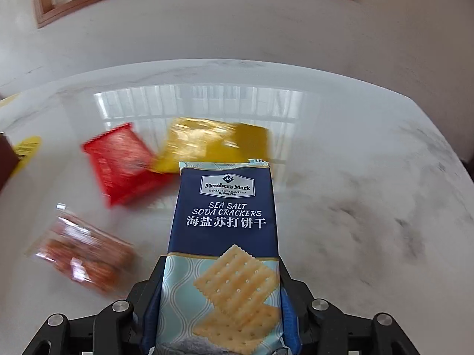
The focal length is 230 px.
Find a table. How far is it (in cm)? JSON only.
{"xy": [369, 180], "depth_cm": 18.6}
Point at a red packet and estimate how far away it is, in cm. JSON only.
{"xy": [119, 164], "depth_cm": 18.5}
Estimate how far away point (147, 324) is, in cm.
7.4
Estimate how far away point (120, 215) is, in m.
0.168
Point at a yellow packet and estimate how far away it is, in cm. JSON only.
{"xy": [213, 139], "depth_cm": 18.6}
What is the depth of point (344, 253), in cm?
14.2
